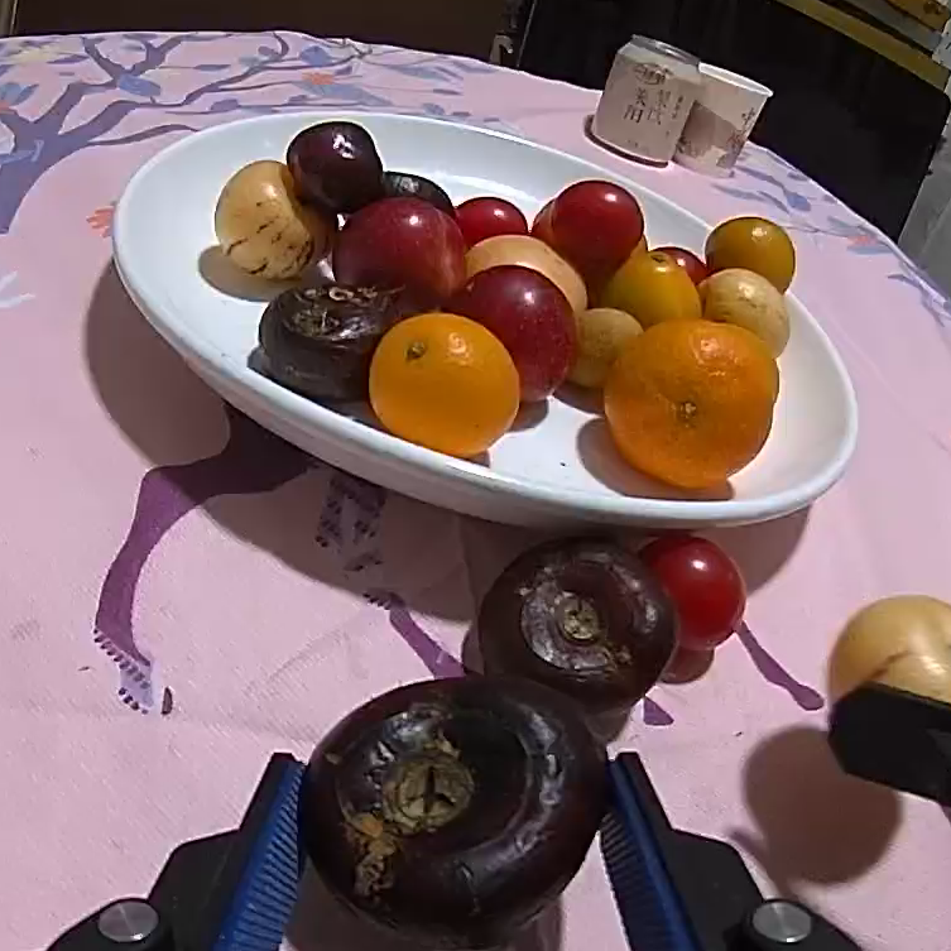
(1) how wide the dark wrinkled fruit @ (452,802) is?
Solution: Approximately 4.2 cm.
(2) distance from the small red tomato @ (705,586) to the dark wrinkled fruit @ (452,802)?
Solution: Approximately 9.0 cm.
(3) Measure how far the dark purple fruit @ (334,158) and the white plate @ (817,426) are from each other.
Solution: Approximately 17.5 cm.
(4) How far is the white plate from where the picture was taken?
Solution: Approximately 23.3 cm.
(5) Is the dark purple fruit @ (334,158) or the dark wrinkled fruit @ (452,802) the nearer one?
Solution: The dark wrinkled fruit.
